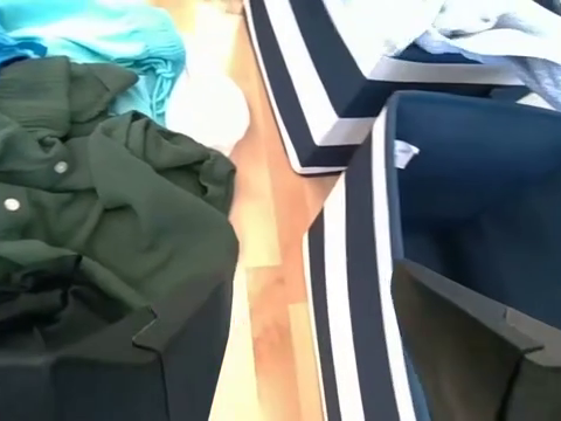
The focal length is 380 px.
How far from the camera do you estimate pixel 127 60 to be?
0.45 m

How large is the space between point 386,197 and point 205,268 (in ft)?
0.78

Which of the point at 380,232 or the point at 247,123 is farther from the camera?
the point at 247,123

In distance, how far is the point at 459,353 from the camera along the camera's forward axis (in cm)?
7.2

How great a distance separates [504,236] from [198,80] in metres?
0.44

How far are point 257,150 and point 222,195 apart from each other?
10.7 centimetres

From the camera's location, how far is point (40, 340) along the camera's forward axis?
0.926 ft

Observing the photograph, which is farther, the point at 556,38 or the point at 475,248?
the point at 475,248

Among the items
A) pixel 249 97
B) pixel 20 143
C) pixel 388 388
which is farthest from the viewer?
pixel 249 97

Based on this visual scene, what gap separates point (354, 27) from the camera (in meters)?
0.32

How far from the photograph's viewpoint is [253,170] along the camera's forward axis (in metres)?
0.51

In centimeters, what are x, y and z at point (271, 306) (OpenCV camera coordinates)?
(-1.0, 11.3, 44.3)

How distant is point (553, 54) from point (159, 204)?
0.35 metres

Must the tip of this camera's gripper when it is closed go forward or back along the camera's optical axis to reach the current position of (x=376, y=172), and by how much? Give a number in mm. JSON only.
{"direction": "forward", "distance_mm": 166}

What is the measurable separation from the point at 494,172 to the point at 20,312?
465 millimetres

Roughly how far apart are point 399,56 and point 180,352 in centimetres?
30.3

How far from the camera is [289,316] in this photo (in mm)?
445

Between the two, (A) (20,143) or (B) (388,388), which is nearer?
(B) (388,388)

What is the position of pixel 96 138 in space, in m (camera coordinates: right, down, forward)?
(-0.186, -0.073, 0.381)

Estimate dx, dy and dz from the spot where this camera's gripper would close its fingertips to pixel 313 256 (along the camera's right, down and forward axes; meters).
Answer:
(0.027, 0.034, 0.322)

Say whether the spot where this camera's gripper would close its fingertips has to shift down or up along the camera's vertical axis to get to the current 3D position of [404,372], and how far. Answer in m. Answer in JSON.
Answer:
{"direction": "down", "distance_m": 0.079}

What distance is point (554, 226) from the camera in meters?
0.40

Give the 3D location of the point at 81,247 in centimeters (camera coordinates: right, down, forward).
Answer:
(-19.7, 3.6, 37.1)

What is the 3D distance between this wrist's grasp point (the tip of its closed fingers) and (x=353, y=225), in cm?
21.5

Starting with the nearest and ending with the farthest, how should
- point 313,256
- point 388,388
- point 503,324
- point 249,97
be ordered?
point 503,324, point 388,388, point 313,256, point 249,97

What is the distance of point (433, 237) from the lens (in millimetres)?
534

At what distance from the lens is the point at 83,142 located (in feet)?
1.26
